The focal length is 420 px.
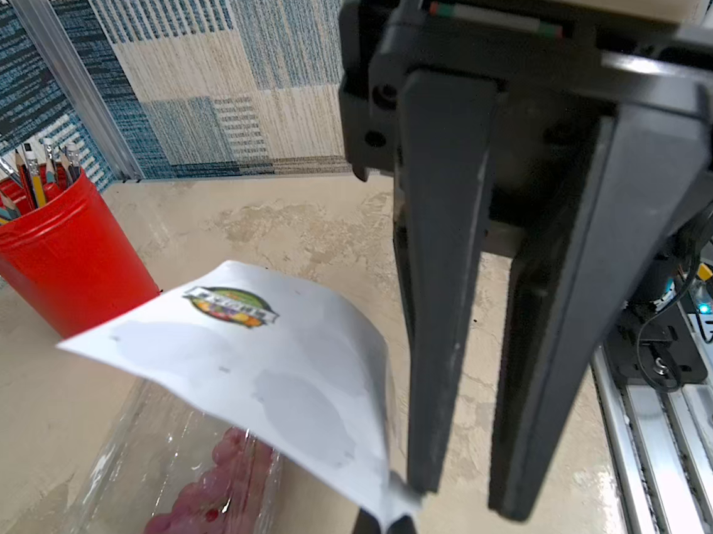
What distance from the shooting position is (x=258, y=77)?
0.667 meters

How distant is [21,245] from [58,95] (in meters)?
0.445

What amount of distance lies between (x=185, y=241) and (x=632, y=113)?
1.941 feet

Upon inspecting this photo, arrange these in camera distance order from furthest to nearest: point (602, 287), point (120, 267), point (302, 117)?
point (302, 117)
point (120, 267)
point (602, 287)

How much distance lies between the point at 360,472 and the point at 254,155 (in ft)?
2.412

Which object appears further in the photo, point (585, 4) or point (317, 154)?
point (317, 154)

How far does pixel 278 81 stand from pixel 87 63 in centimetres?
31.6

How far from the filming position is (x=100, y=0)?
64.7cm

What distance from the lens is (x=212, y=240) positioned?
592mm

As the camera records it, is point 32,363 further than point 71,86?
No

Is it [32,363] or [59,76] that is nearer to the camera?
[32,363]

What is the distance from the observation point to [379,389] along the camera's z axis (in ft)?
0.324

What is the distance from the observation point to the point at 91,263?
432 millimetres

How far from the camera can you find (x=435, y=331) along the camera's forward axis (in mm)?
84

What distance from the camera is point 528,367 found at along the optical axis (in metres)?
0.086

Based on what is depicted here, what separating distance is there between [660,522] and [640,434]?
0.191ft

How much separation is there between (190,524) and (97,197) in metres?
0.309

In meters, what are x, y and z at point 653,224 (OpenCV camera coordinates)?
(0.059, -0.008, 0.079)

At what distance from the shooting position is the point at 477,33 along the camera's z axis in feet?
0.299

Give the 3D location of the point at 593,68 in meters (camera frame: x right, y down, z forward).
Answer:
(0.050, -0.039, 0.086)

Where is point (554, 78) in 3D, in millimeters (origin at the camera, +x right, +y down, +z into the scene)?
(41, -37, 86)

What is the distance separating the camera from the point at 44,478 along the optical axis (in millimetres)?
376

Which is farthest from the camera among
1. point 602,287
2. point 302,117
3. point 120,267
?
point 302,117
